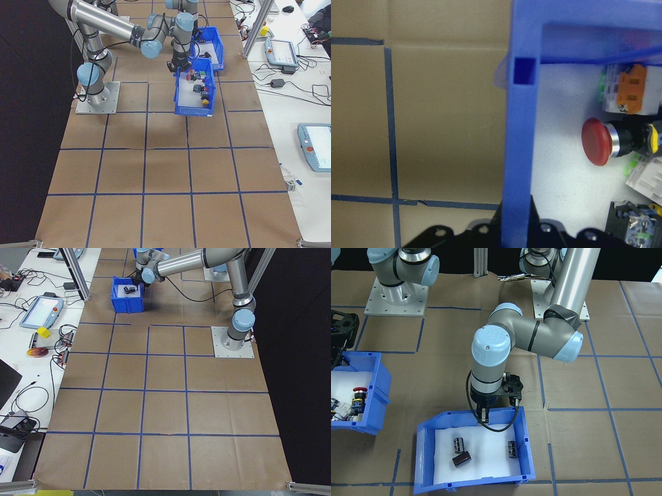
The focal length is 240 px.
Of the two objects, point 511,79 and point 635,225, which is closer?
point 511,79

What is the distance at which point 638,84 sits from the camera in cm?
23.1

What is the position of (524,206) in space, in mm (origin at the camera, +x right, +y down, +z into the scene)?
(12, 37, 106)

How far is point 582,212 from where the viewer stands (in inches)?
11.49

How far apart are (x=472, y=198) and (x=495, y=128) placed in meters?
0.115

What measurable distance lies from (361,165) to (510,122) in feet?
1.149

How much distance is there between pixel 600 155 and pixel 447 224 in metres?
0.258

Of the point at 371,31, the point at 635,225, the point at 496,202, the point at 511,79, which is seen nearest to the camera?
the point at 511,79

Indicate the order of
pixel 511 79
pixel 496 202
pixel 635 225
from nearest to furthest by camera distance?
pixel 511 79 < pixel 496 202 < pixel 635 225

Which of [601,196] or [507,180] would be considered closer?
[507,180]

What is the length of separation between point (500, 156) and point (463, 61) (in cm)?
14.5

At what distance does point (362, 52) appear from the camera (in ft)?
1.102

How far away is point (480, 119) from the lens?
1.124ft

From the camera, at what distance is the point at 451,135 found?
349mm

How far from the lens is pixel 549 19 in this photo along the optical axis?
0.095 metres

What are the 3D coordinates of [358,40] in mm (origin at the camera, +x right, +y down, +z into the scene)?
(-196, -116, 333)

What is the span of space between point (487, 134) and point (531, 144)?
247 millimetres

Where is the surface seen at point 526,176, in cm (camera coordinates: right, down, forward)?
(1.2, 2.3, 10.3)

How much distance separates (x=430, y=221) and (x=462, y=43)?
10.75 inches

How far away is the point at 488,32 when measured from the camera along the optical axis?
322 mm

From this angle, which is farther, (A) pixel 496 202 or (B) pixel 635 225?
(B) pixel 635 225

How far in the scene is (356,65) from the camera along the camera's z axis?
0.340m

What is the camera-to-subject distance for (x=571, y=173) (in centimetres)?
28.2
